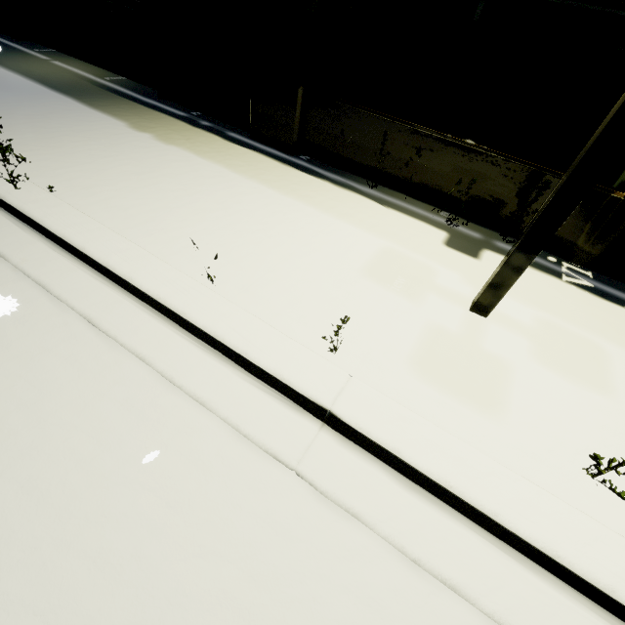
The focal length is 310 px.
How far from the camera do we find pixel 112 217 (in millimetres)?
3340

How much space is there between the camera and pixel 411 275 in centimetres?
349

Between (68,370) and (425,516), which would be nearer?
(425,516)

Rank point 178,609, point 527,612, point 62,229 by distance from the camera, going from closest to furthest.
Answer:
point 178,609 → point 527,612 → point 62,229

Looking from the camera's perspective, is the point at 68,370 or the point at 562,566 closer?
the point at 562,566

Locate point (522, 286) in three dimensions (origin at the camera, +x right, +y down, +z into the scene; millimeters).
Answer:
(2494, -307, 3703)

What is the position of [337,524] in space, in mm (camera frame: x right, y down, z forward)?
(157, 1335, 1965)

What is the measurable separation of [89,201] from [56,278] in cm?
112

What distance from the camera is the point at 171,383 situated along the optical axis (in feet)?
7.99

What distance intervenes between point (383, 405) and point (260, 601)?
1.32m

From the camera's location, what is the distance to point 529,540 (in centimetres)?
183

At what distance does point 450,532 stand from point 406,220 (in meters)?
3.66

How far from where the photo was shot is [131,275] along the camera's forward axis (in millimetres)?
2754

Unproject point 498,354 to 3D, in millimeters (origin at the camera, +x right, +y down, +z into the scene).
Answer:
(1707, 381, 2867)

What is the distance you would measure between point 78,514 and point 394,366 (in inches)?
89.1

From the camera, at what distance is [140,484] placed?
193cm

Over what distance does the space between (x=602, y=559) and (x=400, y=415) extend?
1.30m

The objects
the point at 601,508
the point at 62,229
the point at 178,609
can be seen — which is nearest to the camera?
the point at 178,609

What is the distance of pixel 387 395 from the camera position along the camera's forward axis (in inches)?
92.5

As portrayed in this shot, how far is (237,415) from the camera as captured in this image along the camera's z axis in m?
2.26

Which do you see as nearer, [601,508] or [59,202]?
[601,508]

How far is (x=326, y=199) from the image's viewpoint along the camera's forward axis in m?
4.43

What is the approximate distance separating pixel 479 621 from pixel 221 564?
4.83 ft
